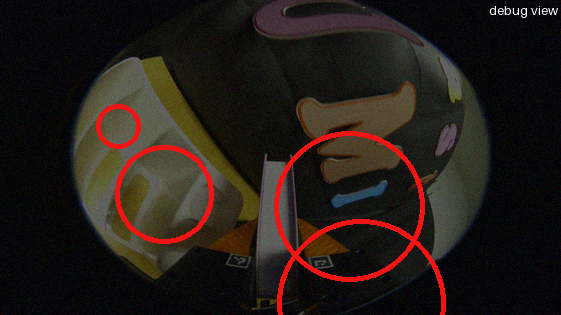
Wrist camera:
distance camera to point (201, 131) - 0.29 metres
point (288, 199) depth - 0.12 metres
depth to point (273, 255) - 0.08 metres
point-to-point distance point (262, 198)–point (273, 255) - 0.06 metres
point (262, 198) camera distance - 0.12 metres
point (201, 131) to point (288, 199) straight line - 0.28 metres
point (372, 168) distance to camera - 0.26 metres
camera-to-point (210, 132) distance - 0.29 metres
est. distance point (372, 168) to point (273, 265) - 0.29 metres
